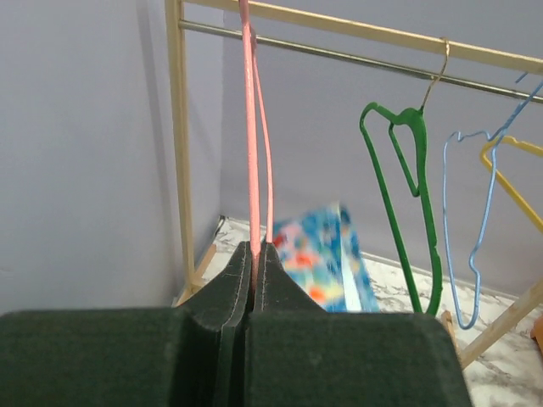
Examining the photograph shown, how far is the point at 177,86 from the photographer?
17.53 inches

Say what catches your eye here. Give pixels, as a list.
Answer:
- pink wire hanger (252, 127)

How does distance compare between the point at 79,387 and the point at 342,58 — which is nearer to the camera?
the point at 79,387

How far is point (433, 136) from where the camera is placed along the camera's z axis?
2.297 ft

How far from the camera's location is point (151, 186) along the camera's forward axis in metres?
0.53

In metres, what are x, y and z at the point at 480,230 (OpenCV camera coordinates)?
(0.489, 0.053, 0.777)

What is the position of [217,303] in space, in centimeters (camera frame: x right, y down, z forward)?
(-1.4, 2.3, 8.0)

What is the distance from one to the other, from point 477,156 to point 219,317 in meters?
0.78

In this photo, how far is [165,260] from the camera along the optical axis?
2.157 feet

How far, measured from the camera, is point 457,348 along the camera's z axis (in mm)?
740

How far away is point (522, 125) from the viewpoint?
0.64 meters

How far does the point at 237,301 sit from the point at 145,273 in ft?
1.82

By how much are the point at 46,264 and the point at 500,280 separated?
1004 millimetres

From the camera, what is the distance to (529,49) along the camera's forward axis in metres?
0.56

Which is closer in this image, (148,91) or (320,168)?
(148,91)

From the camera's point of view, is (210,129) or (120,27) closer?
(120,27)

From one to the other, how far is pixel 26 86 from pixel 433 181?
0.75 metres

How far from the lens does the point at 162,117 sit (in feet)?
1.66
